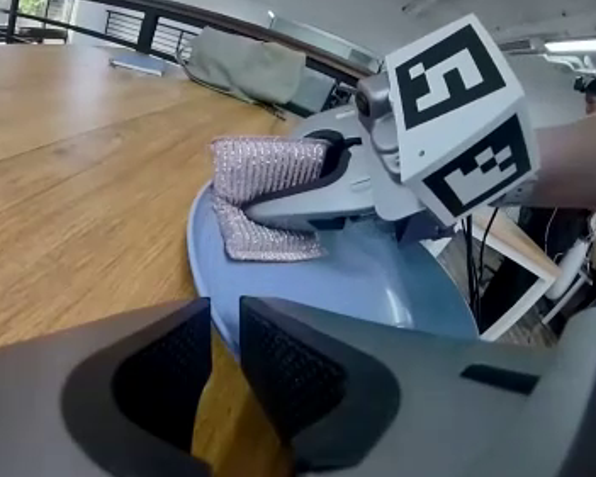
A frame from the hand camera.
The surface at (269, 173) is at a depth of 184 millimetres.
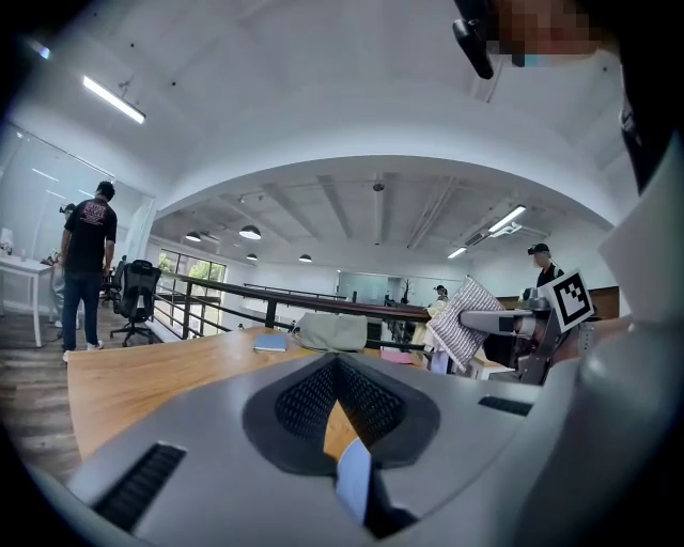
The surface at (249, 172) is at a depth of 1364 millimetres.
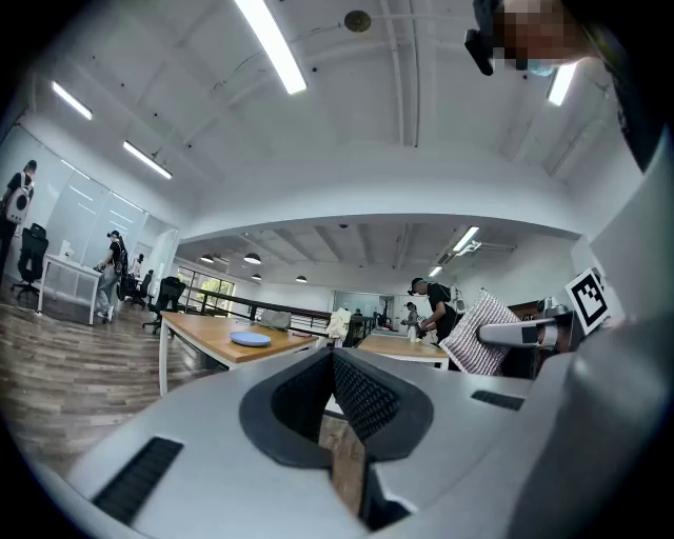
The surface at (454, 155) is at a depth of 1590 millimetres.
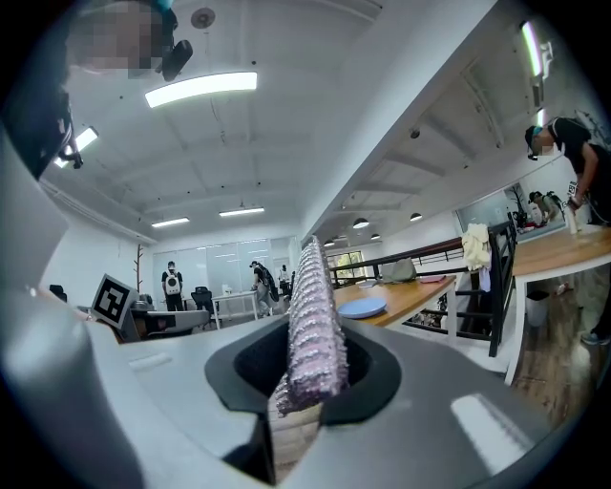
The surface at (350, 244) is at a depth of 6733 millimetres.
